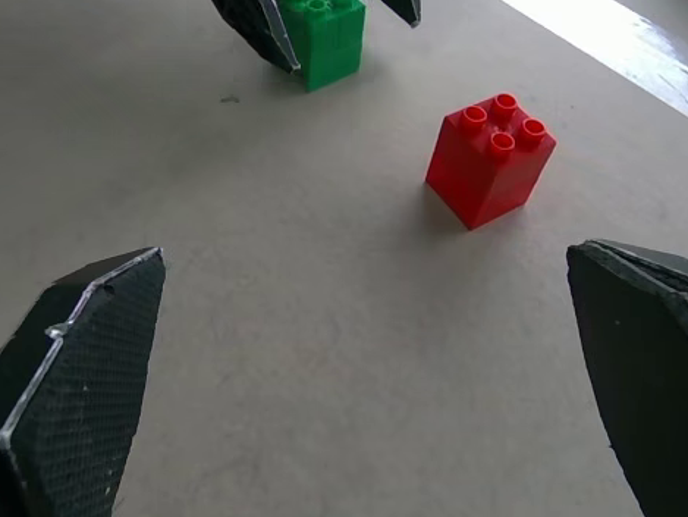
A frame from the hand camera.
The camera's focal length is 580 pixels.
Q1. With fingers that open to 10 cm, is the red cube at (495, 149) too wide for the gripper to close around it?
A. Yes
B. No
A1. B

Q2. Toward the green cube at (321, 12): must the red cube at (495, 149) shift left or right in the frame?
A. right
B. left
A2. B

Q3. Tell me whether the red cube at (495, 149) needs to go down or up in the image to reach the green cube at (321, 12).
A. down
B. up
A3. B

